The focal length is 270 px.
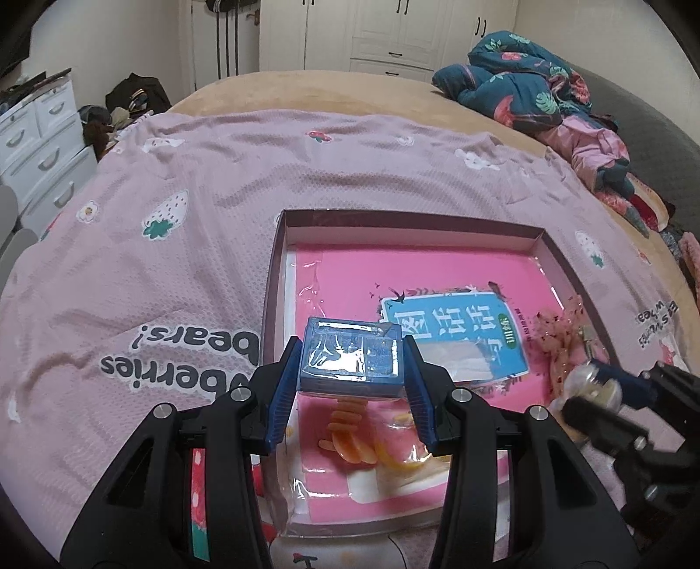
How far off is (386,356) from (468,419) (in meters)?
0.045

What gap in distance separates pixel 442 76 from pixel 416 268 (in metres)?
1.256

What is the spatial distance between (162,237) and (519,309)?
359 millimetres

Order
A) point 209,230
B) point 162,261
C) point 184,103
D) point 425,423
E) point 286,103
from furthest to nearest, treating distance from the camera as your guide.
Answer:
point 184,103 > point 286,103 > point 209,230 > point 162,261 > point 425,423

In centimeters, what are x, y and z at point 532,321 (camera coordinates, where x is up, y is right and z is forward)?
(-4.1, 17.7, 21.5)

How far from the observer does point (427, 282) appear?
0.235 meters

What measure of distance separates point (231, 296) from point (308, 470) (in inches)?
5.26

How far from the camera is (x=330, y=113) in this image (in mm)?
498

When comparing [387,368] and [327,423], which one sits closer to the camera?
[387,368]

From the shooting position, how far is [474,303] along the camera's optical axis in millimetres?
220

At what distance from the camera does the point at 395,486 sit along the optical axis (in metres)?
0.125

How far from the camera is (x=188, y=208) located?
0.247 meters

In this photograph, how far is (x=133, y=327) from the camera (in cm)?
16.1

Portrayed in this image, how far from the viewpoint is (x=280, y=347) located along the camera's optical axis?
0.556ft

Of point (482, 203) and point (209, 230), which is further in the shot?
point (482, 203)

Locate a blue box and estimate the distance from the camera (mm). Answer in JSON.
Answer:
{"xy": [350, 359], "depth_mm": 101}

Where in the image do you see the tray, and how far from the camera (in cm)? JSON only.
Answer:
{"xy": [406, 218], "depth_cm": 24.1}

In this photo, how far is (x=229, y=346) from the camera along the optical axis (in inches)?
6.65

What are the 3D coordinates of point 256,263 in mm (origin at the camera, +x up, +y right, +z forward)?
(13, -77, 215)
